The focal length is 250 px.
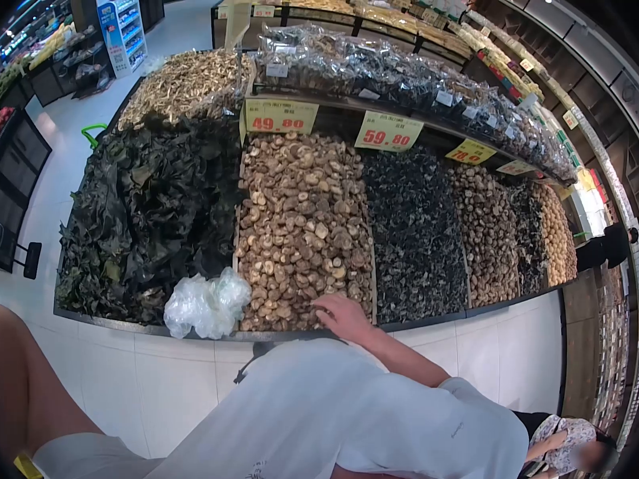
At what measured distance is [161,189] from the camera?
53.6 centimetres

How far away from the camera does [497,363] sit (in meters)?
1.556

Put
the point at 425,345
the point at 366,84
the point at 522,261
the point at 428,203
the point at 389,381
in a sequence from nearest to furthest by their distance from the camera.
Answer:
the point at 389,381, the point at 366,84, the point at 428,203, the point at 522,261, the point at 425,345

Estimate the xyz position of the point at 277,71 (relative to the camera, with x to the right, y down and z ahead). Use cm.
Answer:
(-10.4, -43.5, 51.8)

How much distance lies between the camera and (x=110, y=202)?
0.446 meters

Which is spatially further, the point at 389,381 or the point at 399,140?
the point at 399,140

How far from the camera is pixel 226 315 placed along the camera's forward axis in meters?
0.549

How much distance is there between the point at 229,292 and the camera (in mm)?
559

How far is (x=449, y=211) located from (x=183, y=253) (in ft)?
2.616

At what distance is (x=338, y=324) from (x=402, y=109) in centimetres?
66.0

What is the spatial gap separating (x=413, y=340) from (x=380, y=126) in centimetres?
148.0

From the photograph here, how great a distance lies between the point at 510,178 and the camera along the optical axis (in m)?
1.103

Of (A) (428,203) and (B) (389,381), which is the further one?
(A) (428,203)

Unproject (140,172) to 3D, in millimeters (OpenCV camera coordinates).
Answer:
(-430, -165, 460)

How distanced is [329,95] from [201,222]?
20.80 inches

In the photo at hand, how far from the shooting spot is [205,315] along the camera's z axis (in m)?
0.487

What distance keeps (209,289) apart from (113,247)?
29.3 cm

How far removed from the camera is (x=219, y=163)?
0.702 metres

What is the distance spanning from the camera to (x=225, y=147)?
75.2 cm

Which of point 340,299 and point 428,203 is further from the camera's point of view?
point 428,203

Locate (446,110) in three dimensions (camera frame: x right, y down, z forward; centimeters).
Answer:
(43.4, -44.1, 66.9)

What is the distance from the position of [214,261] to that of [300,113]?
496 mm

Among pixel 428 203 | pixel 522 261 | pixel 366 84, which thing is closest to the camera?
pixel 366 84
